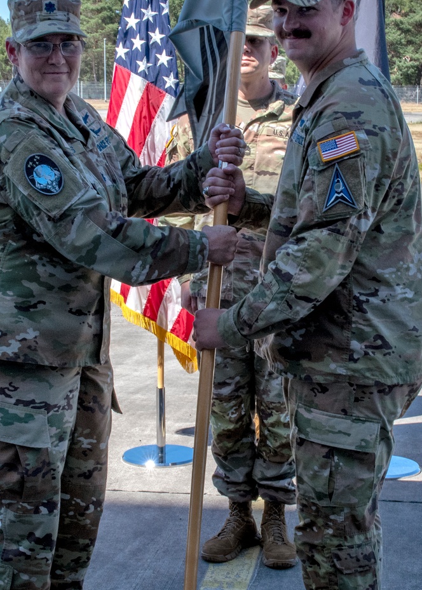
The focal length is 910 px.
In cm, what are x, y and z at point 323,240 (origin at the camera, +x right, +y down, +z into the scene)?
(31, -15, 248)

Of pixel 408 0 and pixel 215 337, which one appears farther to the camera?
pixel 408 0

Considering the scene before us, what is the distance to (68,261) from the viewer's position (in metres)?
2.74

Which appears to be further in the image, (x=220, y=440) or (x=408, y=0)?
(x=408, y=0)

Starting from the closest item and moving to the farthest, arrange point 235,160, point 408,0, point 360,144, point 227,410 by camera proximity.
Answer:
point 360,144
point 235,160
point 227,410
point 408,0

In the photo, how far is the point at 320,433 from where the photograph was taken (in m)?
2.65

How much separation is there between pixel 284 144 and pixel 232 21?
1163 millimetres

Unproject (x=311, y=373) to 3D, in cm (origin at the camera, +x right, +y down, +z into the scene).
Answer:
(29, 23, 267)

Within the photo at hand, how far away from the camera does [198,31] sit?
127 inches

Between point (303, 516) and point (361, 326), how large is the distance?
0.63 metres

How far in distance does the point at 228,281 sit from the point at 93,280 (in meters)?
1.28

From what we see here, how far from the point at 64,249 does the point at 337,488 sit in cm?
106

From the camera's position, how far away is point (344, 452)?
8.72 ft

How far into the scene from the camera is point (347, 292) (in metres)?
2.61

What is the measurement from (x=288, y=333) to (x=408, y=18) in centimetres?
7357

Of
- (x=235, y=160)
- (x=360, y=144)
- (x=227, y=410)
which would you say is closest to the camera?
(x=360, y=144)

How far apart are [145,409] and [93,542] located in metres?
2.90

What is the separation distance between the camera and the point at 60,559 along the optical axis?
3.00 meters

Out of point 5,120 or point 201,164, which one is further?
point 201,164

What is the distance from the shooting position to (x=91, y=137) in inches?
116

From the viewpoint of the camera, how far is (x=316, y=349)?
266cm

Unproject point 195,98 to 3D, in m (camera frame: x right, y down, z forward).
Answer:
(-0.06, -0.73, 3.38)

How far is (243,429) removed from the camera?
403 centimetres
